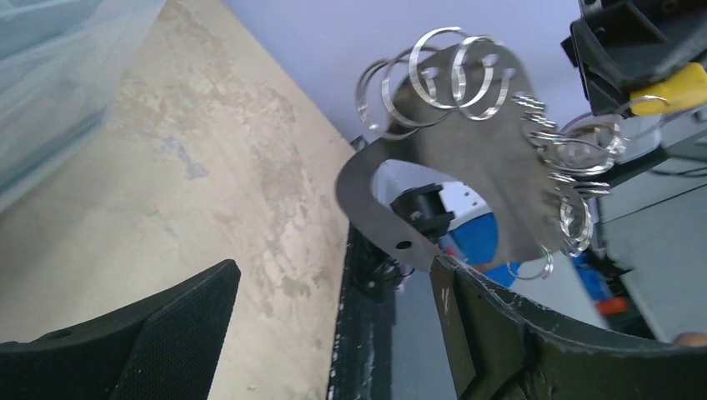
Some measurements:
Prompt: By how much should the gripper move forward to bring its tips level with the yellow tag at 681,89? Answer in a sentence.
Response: Along where the gripper points, the separation between its tips and the yellow tag at 681,89 is 41 millimeters.

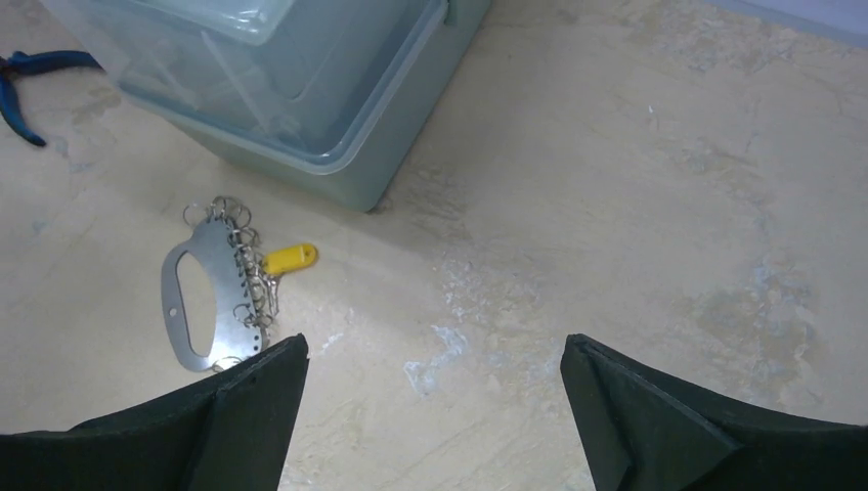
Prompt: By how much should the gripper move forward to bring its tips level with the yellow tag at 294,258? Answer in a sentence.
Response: Along where the gripper points, the separation between its tips and the yellow tag at 294,258 is 185 millimeters.

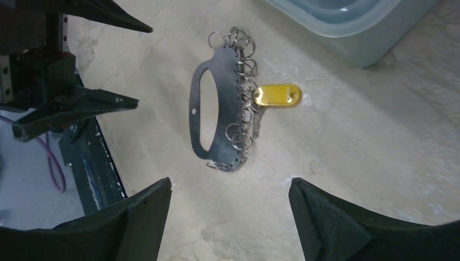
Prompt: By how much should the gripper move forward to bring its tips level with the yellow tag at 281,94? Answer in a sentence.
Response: Along where the gripper points, the separation between its tips and the yellow tag at 281,94 is 112 millimeters.

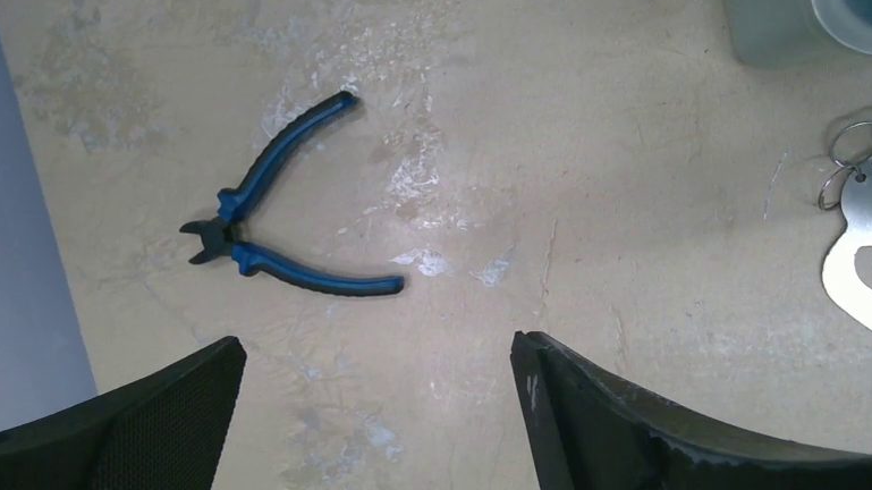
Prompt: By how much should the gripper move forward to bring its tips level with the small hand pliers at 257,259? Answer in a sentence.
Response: Along where the gripper points, the separation between its tips and the small hand pliers at 257,259 is 122 millimeters.

